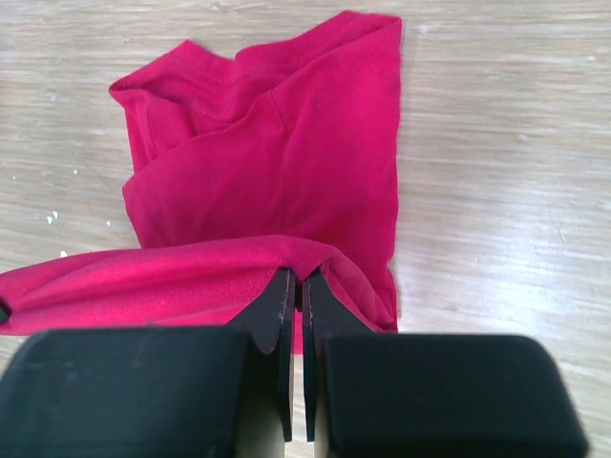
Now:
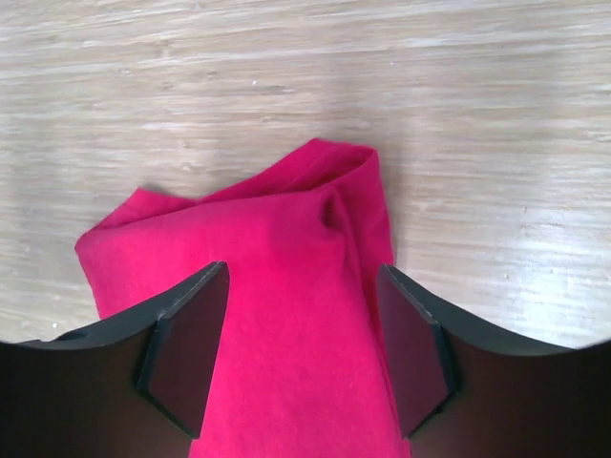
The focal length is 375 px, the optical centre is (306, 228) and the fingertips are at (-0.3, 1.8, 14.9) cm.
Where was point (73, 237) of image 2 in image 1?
[101, 82]
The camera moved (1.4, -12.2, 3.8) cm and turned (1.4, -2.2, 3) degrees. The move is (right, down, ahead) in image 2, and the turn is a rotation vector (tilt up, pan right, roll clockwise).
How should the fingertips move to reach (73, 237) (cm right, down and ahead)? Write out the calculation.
Same point in image 1: (101, 82)
Lens distortion: small
Without the rotation = (101, 82) rotated by (-1.4, 2.2, -3) degrees = (114, 105)
Parallax in y = 105 - 237 = -132 px
Pixels from centre = 105 - 228 = -123 px
Depth = (focal length × move down - pixels from centre × move ahead) / parallax = (375 × (-12.2) - (-123) × 3.8) / (-132) = (-4575 - (-467.4)) / (-132) = -4107.6 / (-132) = 31.1 cm
Right of the camera ≈ -19.6 cm
Down from the camera ≈ 0.7 cm
Offset = (right, down, depth) - fingertips = (-19.6, 0.7, 31.1) - (-0.3, 1.8, 14.9) = (-19.3, -1.1, 16.2) cm
Would the fingertips close on that exact spot? no
